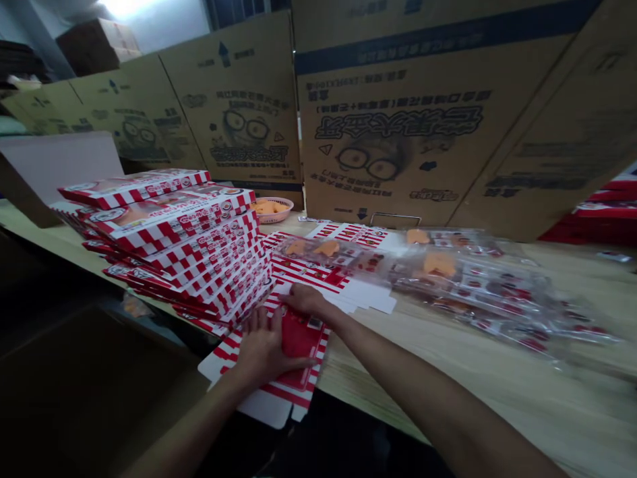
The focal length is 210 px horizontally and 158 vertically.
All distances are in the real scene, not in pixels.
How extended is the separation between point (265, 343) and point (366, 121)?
0.682 metres

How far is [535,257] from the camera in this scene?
693 millimetres

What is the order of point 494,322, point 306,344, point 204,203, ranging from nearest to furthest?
1. point 204,203
2. point 306,344
3. point 494,322

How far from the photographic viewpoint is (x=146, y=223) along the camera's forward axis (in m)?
0.215

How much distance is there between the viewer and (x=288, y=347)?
1.238 feet

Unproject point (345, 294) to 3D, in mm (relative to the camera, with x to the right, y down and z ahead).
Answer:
(58, 168, 504)

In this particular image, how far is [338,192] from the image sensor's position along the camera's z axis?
2.440 feet

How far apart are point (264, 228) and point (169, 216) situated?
56.3cm

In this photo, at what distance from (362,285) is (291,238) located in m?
0.305

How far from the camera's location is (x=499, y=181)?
0.621 m

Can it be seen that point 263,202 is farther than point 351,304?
Yes

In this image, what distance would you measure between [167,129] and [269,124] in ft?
1.532

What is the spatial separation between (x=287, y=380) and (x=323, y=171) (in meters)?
0.693

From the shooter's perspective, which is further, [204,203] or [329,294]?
[329,294]

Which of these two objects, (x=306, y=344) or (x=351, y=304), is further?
(x=351, y=304)

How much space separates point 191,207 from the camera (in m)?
0.257

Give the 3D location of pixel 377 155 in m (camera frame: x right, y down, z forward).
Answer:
(0.157, -0.306, 0.621)

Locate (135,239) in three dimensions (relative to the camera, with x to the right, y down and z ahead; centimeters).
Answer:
(-20.0, 0.1, 20.2)

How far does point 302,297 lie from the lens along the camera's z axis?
0.385m

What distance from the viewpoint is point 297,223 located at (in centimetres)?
83.8

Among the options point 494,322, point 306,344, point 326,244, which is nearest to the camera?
point 306,344

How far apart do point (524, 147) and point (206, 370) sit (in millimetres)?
869

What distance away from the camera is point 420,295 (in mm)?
514
